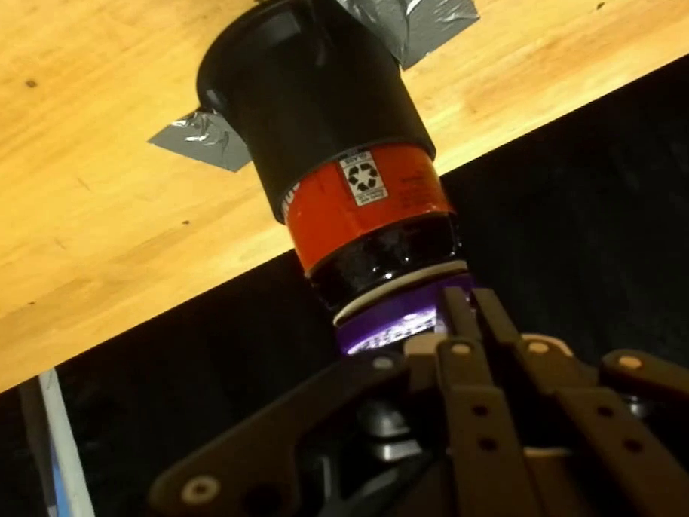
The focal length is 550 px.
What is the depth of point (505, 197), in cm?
83.1
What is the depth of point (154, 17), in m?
0.21
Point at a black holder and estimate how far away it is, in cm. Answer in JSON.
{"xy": [298, 78], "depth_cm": 23.4}
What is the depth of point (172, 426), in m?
0.92
